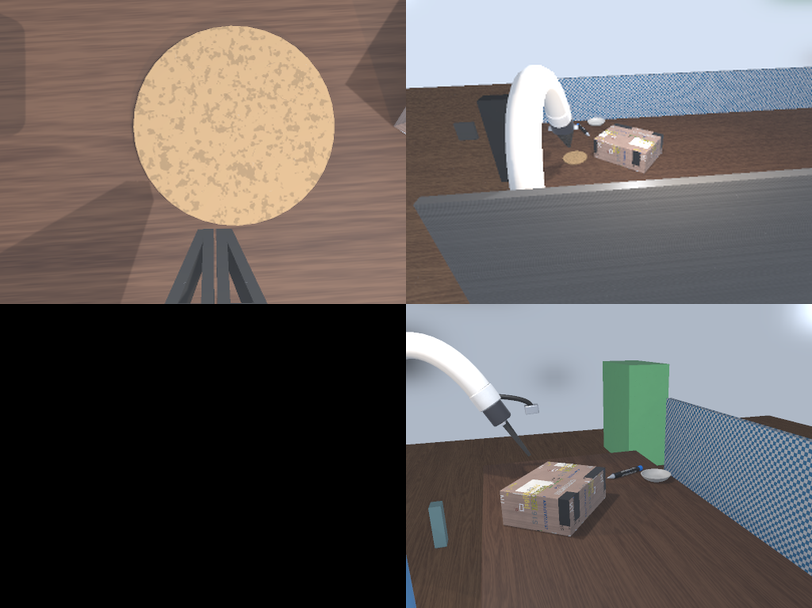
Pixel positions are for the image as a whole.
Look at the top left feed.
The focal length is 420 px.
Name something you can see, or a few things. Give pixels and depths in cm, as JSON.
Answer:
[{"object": "coaster", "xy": [233, 125], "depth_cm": 20.3}]

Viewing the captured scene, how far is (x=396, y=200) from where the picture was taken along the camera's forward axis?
0.203 meters

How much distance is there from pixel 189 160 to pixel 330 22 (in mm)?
100

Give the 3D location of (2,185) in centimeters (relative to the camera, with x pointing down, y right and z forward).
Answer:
(1.7, -9.8, 20.6)

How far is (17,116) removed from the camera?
0.684ft

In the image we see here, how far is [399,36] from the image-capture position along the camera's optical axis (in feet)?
0.687

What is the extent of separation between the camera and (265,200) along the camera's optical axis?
0.656 feet

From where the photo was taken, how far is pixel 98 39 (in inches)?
8.31

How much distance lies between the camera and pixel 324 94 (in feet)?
0.668

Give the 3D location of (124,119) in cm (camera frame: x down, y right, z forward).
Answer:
(-1.6, -3.9, 20.8)

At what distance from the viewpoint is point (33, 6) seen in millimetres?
213

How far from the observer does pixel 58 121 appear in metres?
0.208

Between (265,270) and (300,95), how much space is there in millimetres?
87

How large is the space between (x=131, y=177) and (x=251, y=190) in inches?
2.32

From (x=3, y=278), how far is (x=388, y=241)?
18.8 cm
